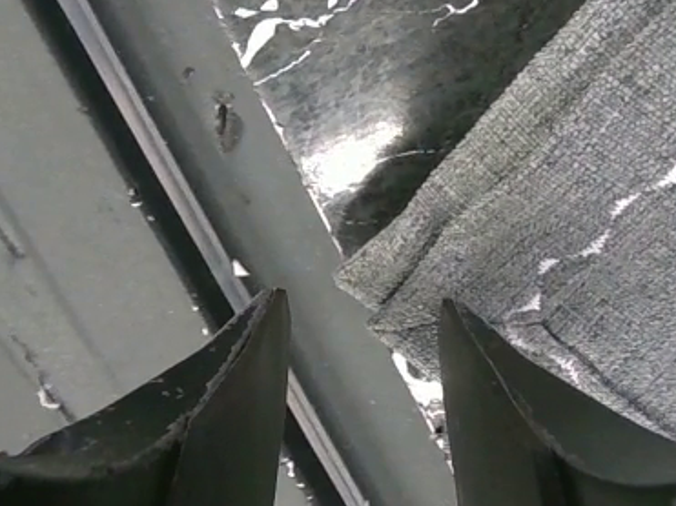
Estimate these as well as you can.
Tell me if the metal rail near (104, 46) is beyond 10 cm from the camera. Yes
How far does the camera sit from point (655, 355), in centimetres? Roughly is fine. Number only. 15
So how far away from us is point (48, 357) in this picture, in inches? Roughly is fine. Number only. 8
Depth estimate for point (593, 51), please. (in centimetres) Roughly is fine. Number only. 12
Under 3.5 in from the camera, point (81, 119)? No
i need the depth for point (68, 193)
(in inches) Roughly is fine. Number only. 7
